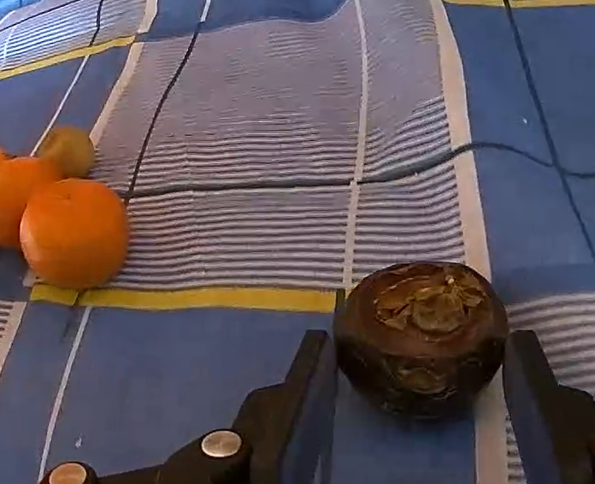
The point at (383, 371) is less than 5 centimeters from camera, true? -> No
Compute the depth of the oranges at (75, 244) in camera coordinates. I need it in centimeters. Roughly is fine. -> Estimated at 17 centimeters.
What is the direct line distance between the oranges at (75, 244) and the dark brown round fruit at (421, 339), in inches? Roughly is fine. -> Estimated: 5 inches.
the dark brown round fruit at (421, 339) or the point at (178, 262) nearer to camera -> The dark brown round fruit at (421, 339).
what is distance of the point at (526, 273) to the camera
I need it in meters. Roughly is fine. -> Depth: 0.13 meters.
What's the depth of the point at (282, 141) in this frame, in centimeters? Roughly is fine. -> I'd say 20 centimeters.
